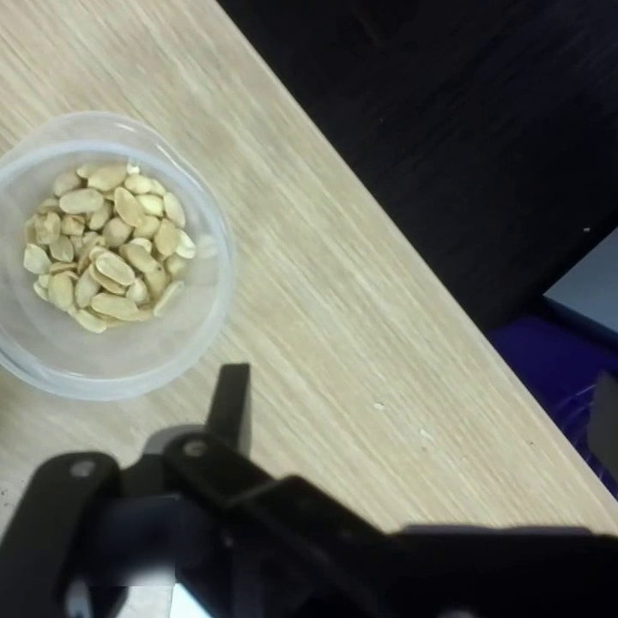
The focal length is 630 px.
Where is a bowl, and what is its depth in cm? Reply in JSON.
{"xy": [86, 366], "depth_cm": 24.3}
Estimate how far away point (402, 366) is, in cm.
32.9
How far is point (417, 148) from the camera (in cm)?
108.9
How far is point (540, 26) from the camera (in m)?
1.060
